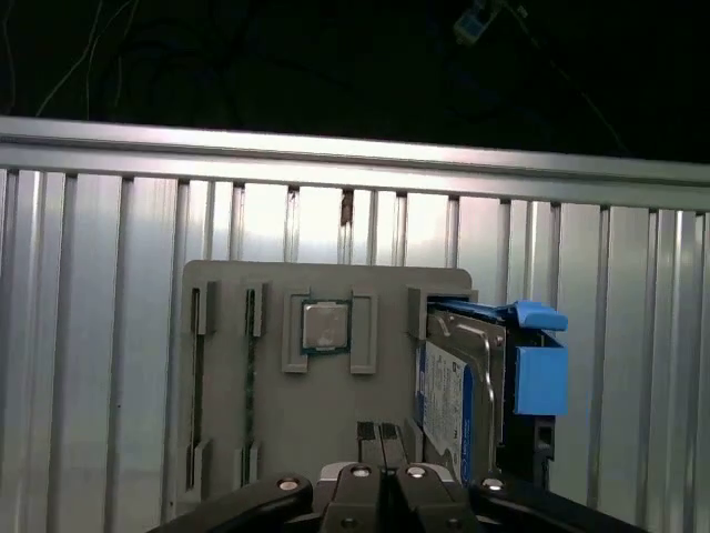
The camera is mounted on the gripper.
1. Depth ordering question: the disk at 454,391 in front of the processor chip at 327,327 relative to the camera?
yep
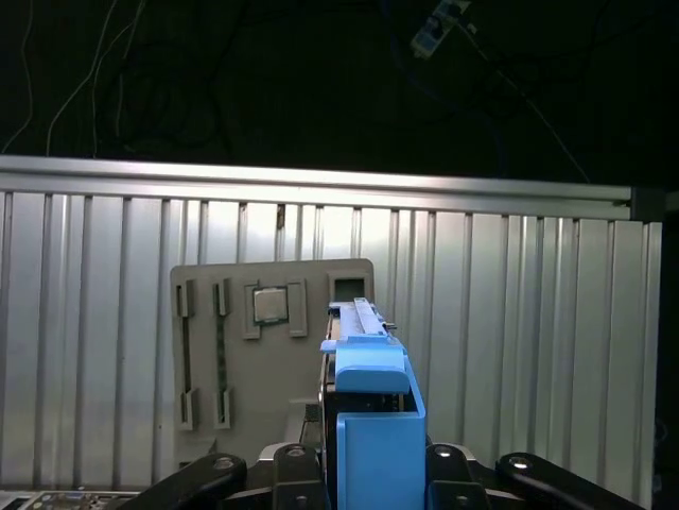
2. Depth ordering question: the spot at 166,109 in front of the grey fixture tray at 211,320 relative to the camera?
nope
